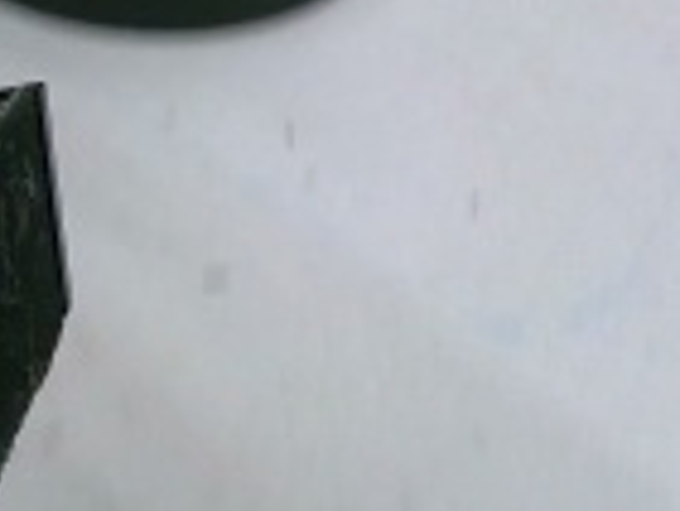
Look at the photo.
Input: What's the distance to point [108, 31] from the camera position? Measure in millimeters. Leave out the unit.
Output: 273
Input: Need the farther of point [185, 508] and point [383, 12] from the camera.
Output: point [383, 12]
Input: Is point [436, 460] at a shallower depth than point [446, 7]? Write 1 for yes and 0 for no.
Output: 1
Input: Work out how far point [108, 31] is from point [532, 344]. Measure in millimeters. Leave out the unit.
Output: 136
Input: distance camera point [528, 354]
Measure in millimeters. Leave out the unit.
Output: 232
Input: how far away is point [532, 344] from the camera in this shot
Measure in millimeters. Leave out the unit.
Output: 234
